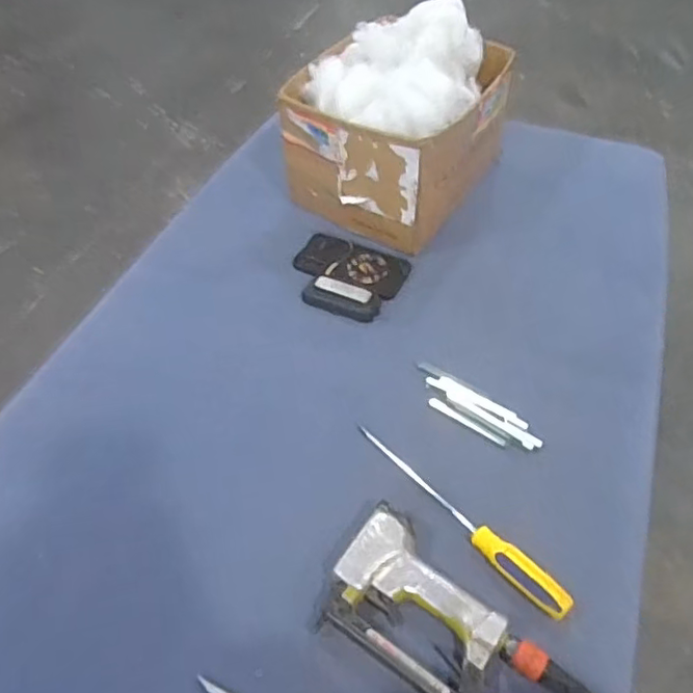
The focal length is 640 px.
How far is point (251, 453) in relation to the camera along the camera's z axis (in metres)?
0.75

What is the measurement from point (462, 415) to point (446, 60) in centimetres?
48.8

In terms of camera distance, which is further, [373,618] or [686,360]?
[686,360]

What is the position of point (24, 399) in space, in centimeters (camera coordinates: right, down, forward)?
(-41.3, 6.8, 83.1)

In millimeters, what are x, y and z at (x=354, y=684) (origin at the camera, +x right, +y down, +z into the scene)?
(8, 311, 593)

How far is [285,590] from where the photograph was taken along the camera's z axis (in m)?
0.66

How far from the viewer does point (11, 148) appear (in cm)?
241.0

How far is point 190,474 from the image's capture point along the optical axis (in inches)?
28.87

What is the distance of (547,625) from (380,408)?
0.30 m

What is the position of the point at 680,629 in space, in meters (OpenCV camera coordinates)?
(0.679, 0.575, 1.292)

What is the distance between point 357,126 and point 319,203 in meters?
0.17

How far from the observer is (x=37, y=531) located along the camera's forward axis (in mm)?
699

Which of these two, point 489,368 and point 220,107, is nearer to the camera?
point 489,368

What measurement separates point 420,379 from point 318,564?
261 mm

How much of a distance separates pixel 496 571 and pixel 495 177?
64.6 centimetres

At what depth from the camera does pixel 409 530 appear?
65.7 cm

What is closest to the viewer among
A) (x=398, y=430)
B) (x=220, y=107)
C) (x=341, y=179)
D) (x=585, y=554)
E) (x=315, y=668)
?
(x=315, y=668)

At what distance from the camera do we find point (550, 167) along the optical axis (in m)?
1.02

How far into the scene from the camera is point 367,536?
648 mm

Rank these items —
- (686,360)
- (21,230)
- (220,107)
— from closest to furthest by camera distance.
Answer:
(686,360), (21,230), (220,107)

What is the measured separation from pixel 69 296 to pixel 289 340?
1.30 meters

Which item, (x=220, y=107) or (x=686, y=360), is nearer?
(x=686, y=360)

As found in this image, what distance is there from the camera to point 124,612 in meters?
0.64
